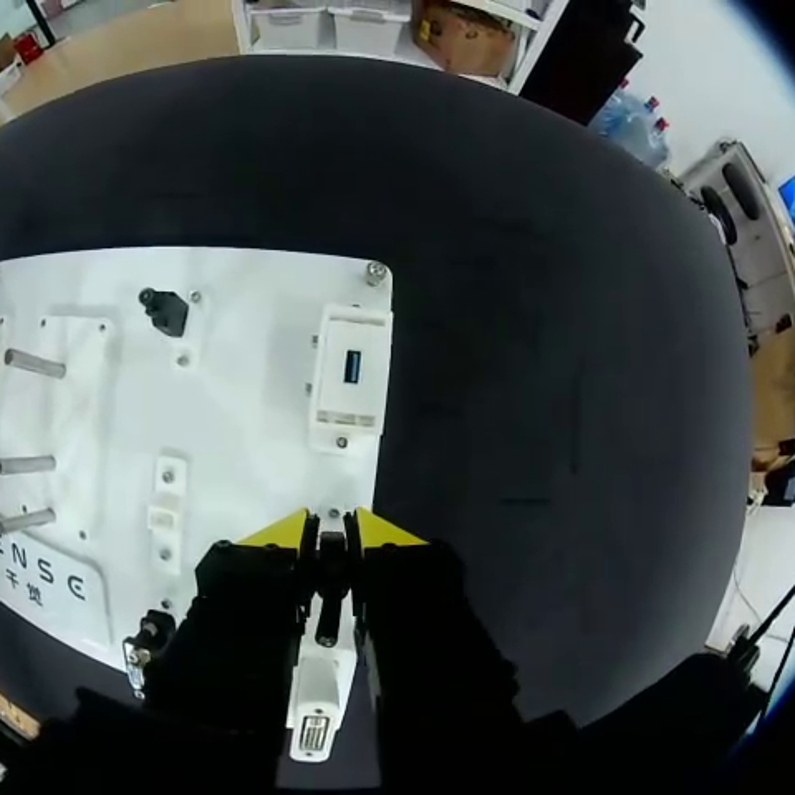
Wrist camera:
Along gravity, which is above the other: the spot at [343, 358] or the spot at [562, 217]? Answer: The spot at [343, 358]
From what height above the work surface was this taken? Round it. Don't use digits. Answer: Sixteen centimetres
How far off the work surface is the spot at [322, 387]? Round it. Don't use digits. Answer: Three centimetres
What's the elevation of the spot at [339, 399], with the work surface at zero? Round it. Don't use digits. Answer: Three centimetres
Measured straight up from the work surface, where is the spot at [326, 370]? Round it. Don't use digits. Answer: Three centimetres
